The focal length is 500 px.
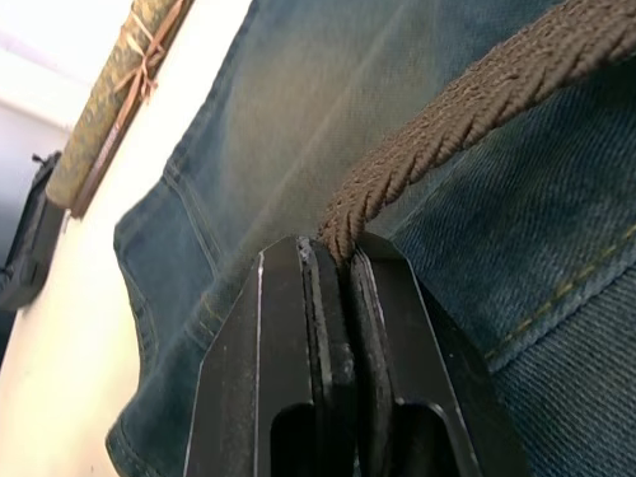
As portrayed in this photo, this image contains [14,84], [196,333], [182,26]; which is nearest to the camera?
[196,333]

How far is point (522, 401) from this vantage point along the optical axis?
87 mm

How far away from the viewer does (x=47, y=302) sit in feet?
1.85

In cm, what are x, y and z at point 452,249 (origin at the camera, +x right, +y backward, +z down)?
(2.8, -10.5, 0.2)

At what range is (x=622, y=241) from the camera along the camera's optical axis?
0.264 ft

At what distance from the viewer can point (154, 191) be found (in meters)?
0.35

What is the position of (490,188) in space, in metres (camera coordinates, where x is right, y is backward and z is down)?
(0.034, -0.098, -0.010)

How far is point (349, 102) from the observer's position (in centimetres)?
17.9

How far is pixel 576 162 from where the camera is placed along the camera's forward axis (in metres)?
0.09

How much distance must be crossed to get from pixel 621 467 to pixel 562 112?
2.23 inches

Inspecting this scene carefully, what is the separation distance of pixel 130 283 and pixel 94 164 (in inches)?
9.50

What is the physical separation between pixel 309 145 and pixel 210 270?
0.10 meters

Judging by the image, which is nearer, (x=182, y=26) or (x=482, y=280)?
(x=482, y=280)

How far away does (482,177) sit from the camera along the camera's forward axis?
100 mm

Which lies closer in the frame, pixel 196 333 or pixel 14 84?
pixel 196 333

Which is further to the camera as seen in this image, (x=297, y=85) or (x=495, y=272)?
(x=297, y=85)

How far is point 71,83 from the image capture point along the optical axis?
65.8 centimetres

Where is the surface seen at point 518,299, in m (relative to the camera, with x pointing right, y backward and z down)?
(0.036, -0.091, 0.011)

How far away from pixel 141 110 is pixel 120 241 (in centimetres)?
18.2

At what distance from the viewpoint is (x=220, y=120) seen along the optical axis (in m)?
0.30

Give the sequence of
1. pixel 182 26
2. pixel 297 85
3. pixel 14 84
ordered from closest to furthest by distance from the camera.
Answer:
1. pixel 297 85
2. pixel 182 26
3. pixel 14 84

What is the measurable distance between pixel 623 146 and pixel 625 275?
2.1 cm

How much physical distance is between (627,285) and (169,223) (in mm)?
275
